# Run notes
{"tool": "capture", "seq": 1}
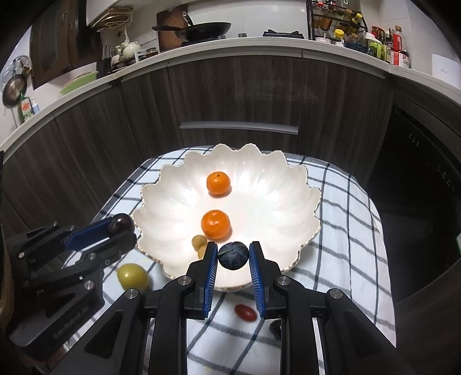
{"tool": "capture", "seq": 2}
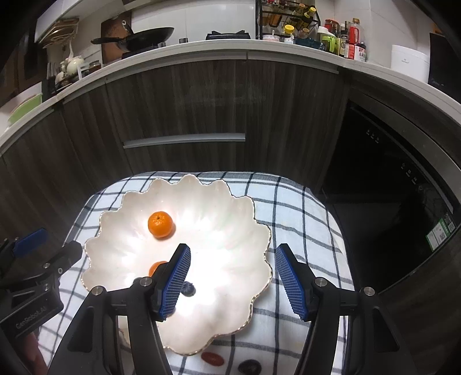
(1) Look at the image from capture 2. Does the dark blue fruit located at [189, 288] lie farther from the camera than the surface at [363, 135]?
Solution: Nope.
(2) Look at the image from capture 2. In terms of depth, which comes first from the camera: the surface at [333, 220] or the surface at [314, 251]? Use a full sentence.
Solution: Of the surface at [333, 220] and the surface at [314, 251], the one in front from the camera's view is the surface at [314, 251].
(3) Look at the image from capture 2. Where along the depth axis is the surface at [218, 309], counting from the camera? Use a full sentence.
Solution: Along the camera's viewing axis, the surface at [218, 309] is 20.2 centimeters out.
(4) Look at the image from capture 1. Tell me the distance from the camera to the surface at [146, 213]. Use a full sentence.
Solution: The surface at [146, 213] has a depth from the camera of 26.0 centimeters.
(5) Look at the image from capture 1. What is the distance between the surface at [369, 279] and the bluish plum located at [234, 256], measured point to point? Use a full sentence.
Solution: The direct distance between the surface at [369, 279] and the bluish plum located at [234, 256] works out to 22.8 centimeters.
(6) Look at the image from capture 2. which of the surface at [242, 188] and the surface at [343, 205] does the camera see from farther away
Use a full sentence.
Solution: Out of the surface at [242, 188] and the surface at [343, 205], the one further from the camera is the surface at [343, 205].
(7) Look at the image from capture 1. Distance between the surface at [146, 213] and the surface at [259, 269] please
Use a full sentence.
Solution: The direct distance between the surface at [146, 213] and the surface at [259, 269] works out to 22.9 centimeters.
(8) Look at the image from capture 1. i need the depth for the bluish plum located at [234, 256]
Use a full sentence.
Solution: The bluish plum located at [234, 256] has a depth from the camera of 11.0 centimeters.
